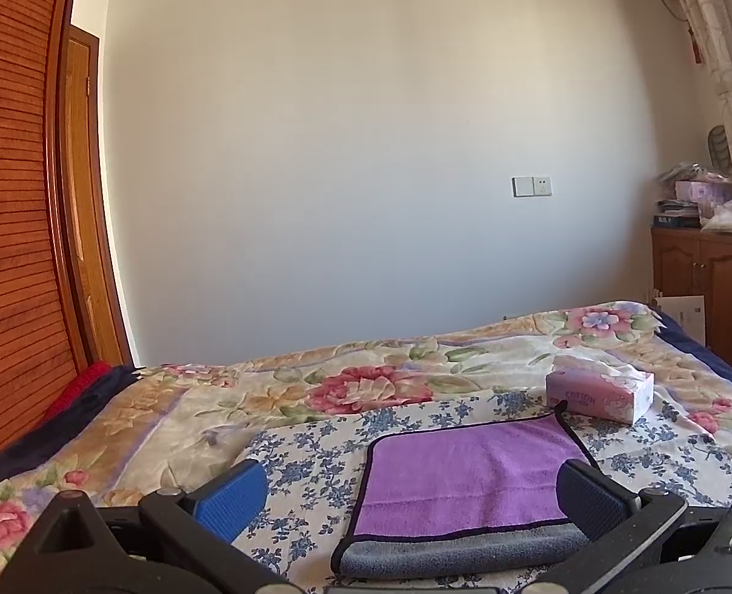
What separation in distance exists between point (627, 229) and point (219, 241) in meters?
1.855

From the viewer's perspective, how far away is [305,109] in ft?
6.049

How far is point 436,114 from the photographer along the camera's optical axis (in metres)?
1.815

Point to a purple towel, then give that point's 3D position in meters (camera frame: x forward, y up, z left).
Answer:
[470, 475], at (0.504, -0.215, -0.125)

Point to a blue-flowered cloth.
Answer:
[313, 454]

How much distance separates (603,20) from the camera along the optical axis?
165.9 cm

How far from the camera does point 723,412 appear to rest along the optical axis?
554 millimetres

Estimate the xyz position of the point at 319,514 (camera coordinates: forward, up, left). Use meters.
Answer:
(0.481, -0.250, 0.059)

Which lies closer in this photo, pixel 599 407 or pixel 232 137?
pixel 599 407

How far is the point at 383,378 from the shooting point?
994 mm

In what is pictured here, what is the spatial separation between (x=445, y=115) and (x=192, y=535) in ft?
6.437

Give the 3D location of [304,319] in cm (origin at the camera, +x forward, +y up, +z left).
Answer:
(199.1, -9.6, 27.3)

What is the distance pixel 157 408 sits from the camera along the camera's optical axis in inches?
35.04

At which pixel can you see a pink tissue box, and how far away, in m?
(597, 393), 0.592 m

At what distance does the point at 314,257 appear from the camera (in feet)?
6.385

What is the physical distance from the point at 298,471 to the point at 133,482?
297mm

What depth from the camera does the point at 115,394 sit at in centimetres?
93.9

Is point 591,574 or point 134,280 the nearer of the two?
point 591,574

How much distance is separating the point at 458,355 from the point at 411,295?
2.954ft

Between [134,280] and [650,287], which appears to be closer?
[650,287]

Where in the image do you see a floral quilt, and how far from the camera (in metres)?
(362, 387), 0.964 metres
